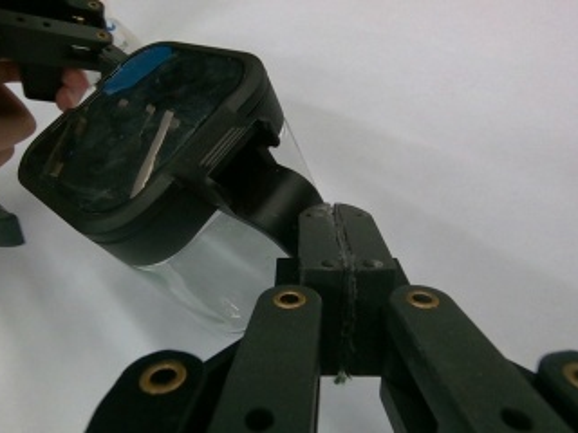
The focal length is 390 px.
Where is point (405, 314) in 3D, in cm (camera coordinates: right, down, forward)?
(2.0, 1.7, 6.5)

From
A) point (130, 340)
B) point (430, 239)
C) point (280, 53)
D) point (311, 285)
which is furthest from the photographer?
point (280, 53)

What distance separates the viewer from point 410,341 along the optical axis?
6.0 centimetres

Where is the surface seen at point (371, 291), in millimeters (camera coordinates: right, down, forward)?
(16, 14, 74)

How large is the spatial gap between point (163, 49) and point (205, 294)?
0.297 ft

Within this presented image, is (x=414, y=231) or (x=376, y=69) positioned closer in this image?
(x=414, y=231)

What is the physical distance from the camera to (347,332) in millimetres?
76

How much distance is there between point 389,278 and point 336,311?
1.2 cm

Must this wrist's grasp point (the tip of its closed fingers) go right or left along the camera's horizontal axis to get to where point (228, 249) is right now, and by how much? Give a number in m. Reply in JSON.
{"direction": "left", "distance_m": 0.032}

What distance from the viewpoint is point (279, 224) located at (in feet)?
0.287

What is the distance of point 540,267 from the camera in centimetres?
14.2

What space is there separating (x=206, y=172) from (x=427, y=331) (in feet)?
0.207

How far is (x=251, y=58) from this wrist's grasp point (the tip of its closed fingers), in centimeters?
6.1

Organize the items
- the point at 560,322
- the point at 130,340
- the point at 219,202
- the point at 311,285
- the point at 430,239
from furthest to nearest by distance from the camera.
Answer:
1. the point at 130,340
2. the point at 430,239
3. the point at 560,322
4. the point at 219,202
5. the point at 311,285

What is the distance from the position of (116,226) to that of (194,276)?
3.6 cm

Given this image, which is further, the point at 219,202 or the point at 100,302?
the point at 100,302

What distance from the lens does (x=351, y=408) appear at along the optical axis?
13.7 cm

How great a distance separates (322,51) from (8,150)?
7.87 inches

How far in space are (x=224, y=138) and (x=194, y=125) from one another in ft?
0.049

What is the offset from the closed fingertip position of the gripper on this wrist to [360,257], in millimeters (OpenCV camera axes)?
(2, 2, -34)

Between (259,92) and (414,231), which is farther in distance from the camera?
(414,231)

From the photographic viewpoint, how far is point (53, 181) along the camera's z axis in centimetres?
12.4

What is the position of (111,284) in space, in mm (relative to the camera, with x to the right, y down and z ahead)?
(-94, 36, 210)

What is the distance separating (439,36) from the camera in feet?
0.773

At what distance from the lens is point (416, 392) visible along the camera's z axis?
0.064 metres

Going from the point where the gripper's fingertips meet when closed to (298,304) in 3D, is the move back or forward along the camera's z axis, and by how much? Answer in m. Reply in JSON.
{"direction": "back", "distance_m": 0.043}

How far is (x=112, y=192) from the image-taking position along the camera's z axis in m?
0.110
